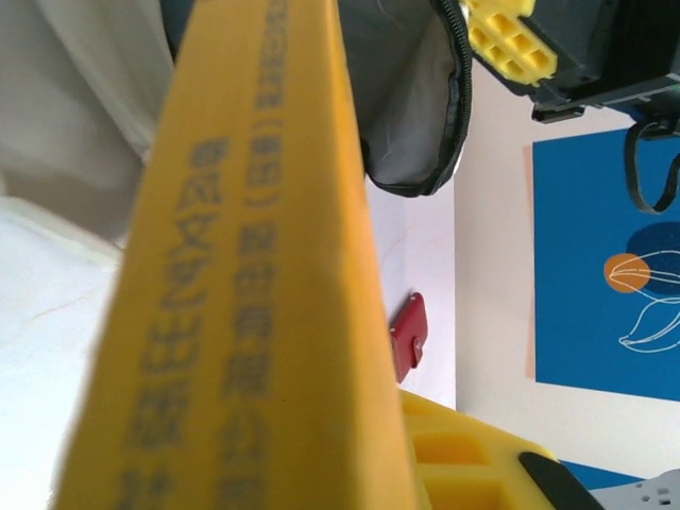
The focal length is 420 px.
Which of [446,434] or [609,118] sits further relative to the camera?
[609,118]

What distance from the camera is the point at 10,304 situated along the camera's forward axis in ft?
0.657

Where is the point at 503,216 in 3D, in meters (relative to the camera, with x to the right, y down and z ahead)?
(0.291, -0.068, 0.746)

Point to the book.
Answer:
[255, 266]

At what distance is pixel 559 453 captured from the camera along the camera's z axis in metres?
0.692

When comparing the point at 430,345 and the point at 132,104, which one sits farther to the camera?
the point at 430,345

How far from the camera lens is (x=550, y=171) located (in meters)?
0.707

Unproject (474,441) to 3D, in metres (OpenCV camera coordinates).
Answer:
(0.021, 0.030, 0.067)

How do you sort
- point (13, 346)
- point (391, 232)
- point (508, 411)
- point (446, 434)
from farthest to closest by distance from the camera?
1. point (508, 411)
2. point (391, 232)
3. point (13, 346)
4. point (446, 434)

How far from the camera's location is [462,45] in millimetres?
184

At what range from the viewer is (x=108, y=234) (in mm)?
240

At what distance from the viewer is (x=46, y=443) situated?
0.211 metres

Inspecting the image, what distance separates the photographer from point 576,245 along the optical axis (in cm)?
68.3

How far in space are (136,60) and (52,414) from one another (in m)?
0.199

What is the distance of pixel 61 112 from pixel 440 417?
0.245 metres

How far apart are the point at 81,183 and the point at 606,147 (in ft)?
2.393

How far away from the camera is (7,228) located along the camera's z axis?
0.200 metres

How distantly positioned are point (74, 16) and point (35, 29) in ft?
0.065
